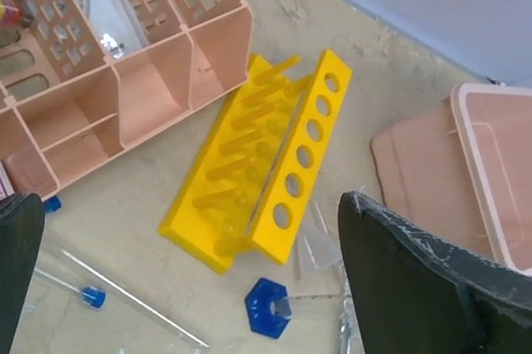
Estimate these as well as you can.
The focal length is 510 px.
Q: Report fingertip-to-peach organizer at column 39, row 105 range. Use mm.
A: Distance is 244 millimeters.
